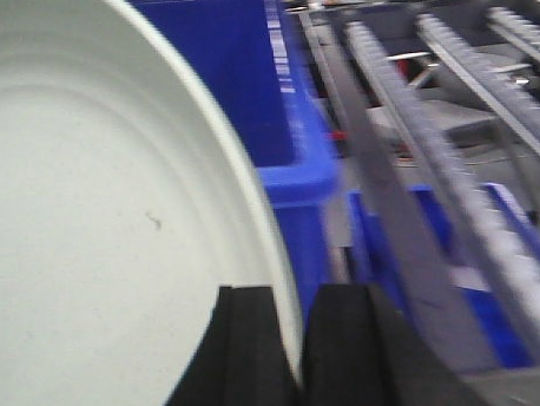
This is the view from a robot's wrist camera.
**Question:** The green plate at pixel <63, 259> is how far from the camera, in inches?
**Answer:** 7.2

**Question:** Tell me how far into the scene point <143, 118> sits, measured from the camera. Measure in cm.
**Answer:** 16.4

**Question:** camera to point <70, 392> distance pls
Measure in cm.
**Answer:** 18.5

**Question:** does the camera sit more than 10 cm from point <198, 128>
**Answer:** yes

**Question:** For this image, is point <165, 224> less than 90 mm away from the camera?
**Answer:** no

